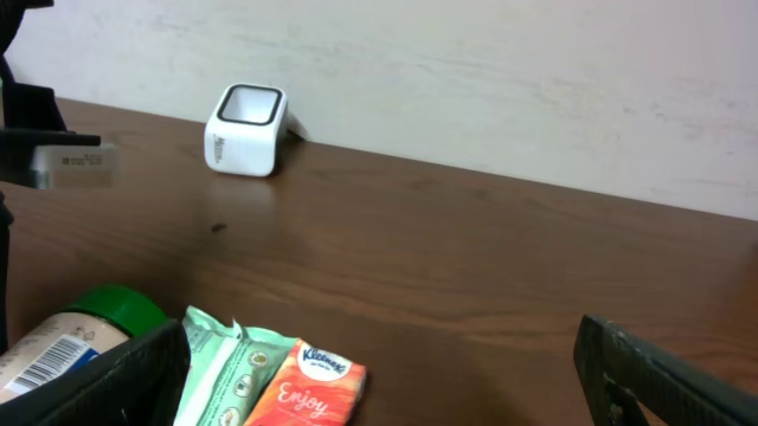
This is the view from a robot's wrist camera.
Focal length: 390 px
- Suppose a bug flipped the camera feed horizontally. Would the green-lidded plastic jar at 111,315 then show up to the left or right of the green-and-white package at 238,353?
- Right
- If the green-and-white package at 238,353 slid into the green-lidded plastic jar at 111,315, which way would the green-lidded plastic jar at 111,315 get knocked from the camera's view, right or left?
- Left
